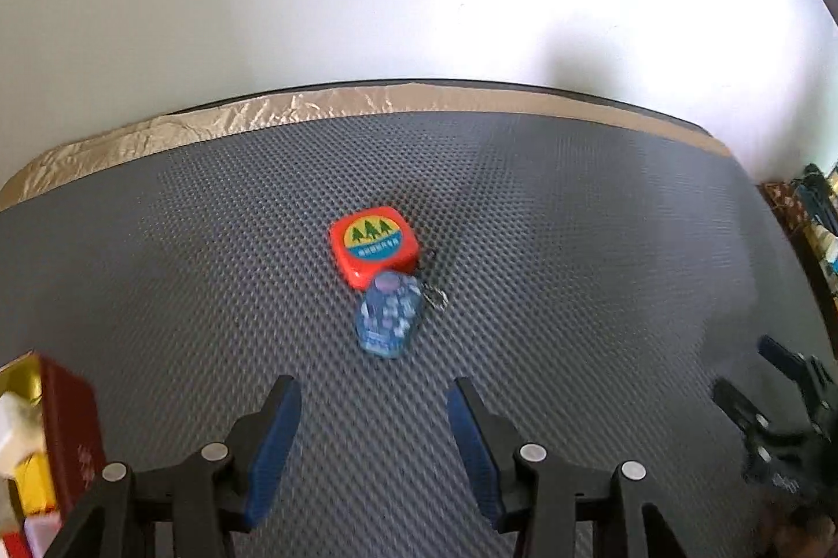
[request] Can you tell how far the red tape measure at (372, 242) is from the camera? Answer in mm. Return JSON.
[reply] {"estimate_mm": 205}
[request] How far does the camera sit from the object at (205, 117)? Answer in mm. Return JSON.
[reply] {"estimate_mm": 326}
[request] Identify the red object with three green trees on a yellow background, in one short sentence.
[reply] It looks like a small red tape measure with a round tree logo.
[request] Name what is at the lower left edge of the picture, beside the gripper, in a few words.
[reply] An open box holding colourful items
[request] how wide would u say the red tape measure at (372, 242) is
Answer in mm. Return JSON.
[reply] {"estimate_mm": 49}
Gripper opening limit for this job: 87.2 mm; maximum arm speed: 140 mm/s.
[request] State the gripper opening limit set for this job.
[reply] 87.2 mm
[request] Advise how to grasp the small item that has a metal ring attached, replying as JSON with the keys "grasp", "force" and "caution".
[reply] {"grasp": "close the fingers on opposite sides of the body", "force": "gentle", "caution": "keep the metal ring from snagging on the fingers"}
